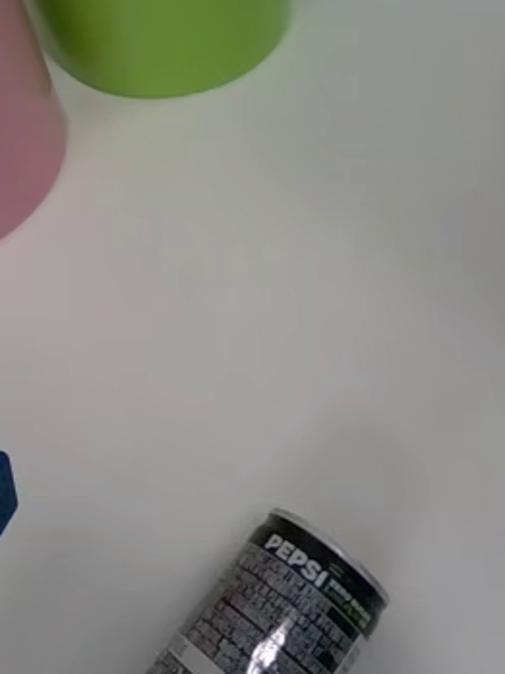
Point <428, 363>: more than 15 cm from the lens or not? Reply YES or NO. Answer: YES.
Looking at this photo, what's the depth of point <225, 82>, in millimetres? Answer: 421 mm.
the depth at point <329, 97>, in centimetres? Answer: 41.1 cm.
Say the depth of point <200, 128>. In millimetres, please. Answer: 408 mm.
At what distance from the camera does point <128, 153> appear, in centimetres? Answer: 40.4 cm.
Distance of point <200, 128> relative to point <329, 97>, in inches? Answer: 2.9 in.
